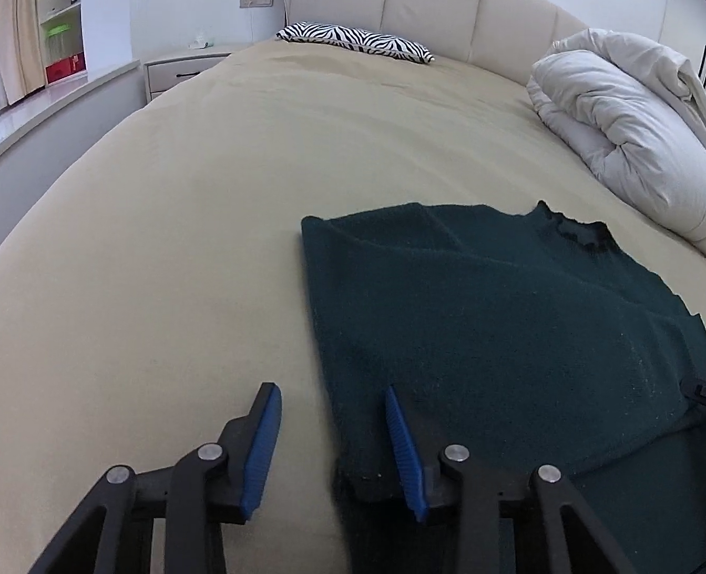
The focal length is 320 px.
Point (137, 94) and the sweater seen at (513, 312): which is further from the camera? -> point (137, 94)
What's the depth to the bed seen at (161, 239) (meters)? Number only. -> 0.170
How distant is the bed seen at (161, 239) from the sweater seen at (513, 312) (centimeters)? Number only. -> 20.7
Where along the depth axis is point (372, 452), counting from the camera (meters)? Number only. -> 0.106
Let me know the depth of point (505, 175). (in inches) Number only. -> 12.9
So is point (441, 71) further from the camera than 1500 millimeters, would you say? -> no
